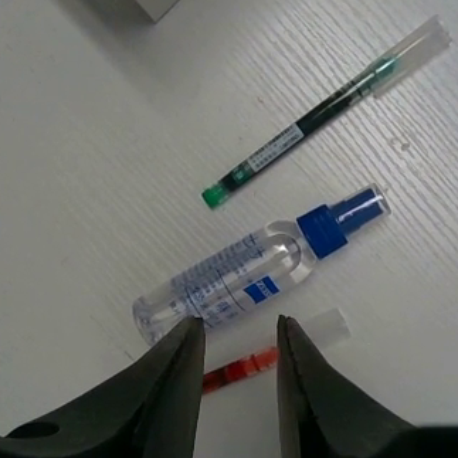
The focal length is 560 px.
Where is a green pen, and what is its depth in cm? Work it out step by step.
Pixel: (326, 112)
Edge pixels: (207, 206), (443, 29)
Apparent size = √((443 - 207)² + (206 - 29)²) = 295 px
Physical size ≈ 14.3 cm
Distance from the camera = focal length × physical size / apparent size = 560 × 14.3 / 295 = 27.1 cm
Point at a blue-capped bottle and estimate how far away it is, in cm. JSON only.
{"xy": [250, 268], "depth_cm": 26.6}
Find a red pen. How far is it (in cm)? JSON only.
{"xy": [237, 372], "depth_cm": 28.2}
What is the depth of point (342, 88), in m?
0.27
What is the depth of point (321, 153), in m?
0.28
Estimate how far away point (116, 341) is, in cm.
29.8
